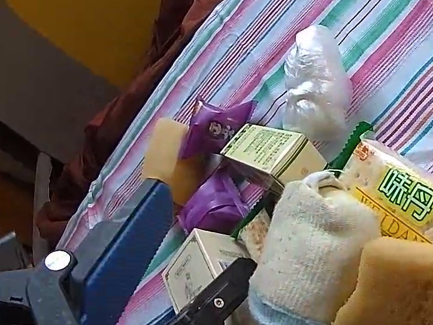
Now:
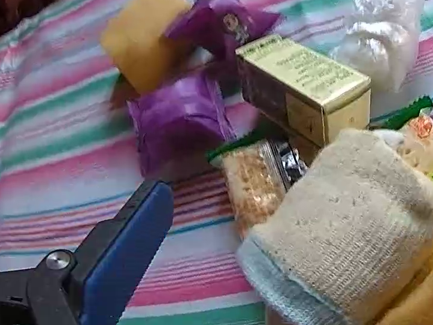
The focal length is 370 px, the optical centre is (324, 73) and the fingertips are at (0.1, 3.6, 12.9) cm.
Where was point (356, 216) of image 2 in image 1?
[291, 247]
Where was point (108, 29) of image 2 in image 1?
[144, 169]
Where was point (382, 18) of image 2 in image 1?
[303, 78]
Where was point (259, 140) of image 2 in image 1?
[260, 209]
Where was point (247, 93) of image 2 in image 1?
[245, 177]
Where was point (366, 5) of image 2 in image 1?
[291, 71]
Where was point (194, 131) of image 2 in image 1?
[221, 220]
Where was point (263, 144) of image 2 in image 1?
[262, 212]
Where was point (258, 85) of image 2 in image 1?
[242, 171]
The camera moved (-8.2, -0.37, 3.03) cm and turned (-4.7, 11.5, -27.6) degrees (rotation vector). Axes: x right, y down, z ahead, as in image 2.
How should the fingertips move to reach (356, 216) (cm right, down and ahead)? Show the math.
Same point in image 1: (291, 247)
Lens distortion: large, but it mostly cancels out here
With the camera's turn undone = (291, 247) rotated by (4.7, -11.5, 27.6) degrees = (145, 168)
Disparity in x = 145 - 356 = -211 px
Pixels from centre = 145 - 324 = -179 px
Depth = (focal length * move right - pixels from centre * move ahead) / disparity = (370 * (-8.2) - (-179) * 3.03) / (-211) = (-3034 - (-542.37)) / (-211) = -2491.63 / (-211) = 11.8 cm
Right of the camera ~ 1.1 cm
Down from the camera ~ 4.8 cm
Offset = (right, down, depth) - fingertips = (1.1, 4.8, 11.8) - (0.1, 3.6, 12.9) = (1.0, 1.2, -1.1) cm
Between the fingers? yes
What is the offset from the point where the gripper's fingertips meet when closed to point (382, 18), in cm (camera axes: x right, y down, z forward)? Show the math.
Same point in image 1: (303, 78)
Lens distortion: small
With the camera's turn undone = (303, 78) rotated by (4.7, -11.5, 27.6) degrees = (237, 20)
Disparity in x = 237 - 382 = -145 px
Pixels from centre = 237 - 324 = -87 px
Depth = (focal length * move right - pixels from centre * move ahead) / disparity = (370 * (-8.2) - (-87) * 3.03) / (-145) = (-3034 - (-263.61)) / (-145) = -2770.39 / (-145) = 19.1 cm
Right of the camera = (x - centre x) * depth / focal length = (382 - 324) * 19.1 / 370 = 3.0 cm
Down from the camera = (y - centre y) * depth / focal length = (18 - 73) * 19.1 / 370 = -2.8 cm
Offset = (right, down, depth) - fingertips = (3.0, -2.8, 19.1) - (0.1, 3.6, 12.9) = (2.9, -6.4, 6.2) cm
Between the fingers? no
